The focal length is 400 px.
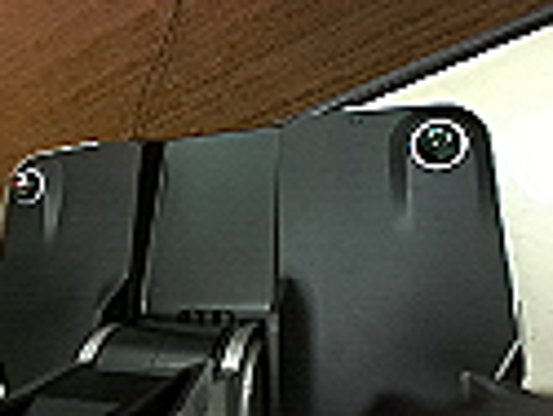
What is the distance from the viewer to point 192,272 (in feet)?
1.60

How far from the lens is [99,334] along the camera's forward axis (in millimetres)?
414

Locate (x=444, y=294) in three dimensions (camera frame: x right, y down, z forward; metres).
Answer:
(0.167, 0.086, 0.397)

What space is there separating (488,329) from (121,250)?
0.42 m

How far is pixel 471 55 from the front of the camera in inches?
26.09

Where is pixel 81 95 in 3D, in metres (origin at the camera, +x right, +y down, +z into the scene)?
(-0.434, -0.252, 0.893)

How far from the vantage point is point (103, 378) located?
0.33 m

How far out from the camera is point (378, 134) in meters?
0.44

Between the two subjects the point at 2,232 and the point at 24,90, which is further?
the point at 24,90

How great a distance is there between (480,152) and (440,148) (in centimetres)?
4.0

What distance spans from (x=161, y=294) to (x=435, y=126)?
36.7 centimetres

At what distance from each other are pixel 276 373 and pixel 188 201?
0.24 meters

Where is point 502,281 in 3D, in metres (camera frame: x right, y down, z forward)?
(0.219, 0.071, 0.387)

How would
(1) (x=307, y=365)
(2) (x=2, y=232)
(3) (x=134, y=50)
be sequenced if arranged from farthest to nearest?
(3) (x=134, y=50)
(2) (x=2, y=232)
(1) (x=307, y=365)

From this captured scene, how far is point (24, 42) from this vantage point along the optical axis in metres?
0.94

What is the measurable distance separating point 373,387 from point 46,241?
446mm

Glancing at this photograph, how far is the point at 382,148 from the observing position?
432mm

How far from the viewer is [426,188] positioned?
41.2cm

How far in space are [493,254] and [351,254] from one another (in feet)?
0.45

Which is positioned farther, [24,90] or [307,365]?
[24,90]

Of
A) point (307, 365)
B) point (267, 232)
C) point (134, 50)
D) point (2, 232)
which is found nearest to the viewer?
point (307, 365)

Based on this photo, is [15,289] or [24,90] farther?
[24,90]

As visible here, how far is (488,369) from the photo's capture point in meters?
0.37
